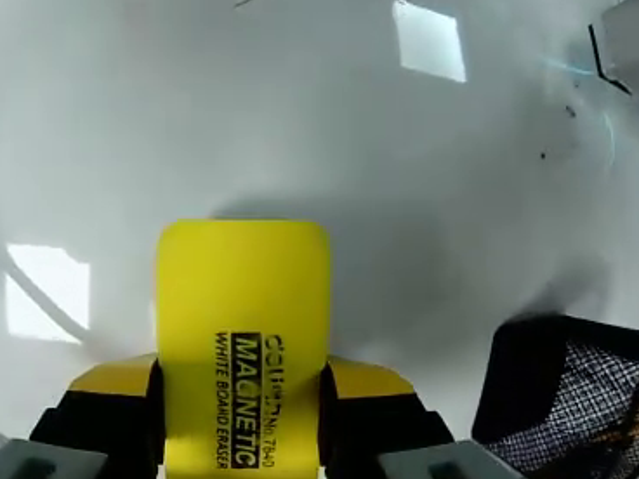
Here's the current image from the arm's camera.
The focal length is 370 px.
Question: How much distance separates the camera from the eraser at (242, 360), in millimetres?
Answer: 96

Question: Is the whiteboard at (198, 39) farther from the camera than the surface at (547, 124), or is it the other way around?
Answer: surface at (547, 124)

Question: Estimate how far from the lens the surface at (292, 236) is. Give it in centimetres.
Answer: 10.3

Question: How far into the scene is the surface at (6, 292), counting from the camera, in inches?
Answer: 4.4

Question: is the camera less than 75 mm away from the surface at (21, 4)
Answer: No

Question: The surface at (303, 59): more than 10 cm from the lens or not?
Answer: Yes

